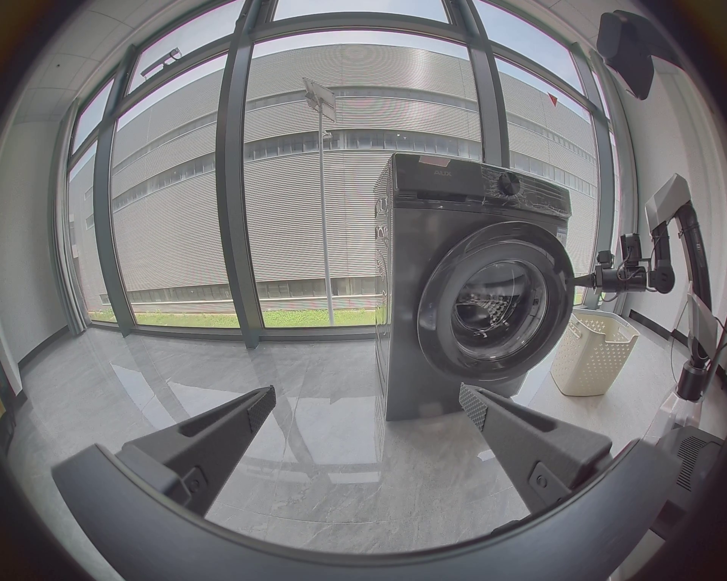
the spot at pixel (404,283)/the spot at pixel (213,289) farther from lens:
The spot at pixel (213,289).
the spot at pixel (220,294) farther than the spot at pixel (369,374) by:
228 millimetres.
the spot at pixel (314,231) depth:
1034 millimetres.
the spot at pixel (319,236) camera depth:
1044 millimetres.
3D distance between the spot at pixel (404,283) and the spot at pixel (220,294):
1229 millimetres.
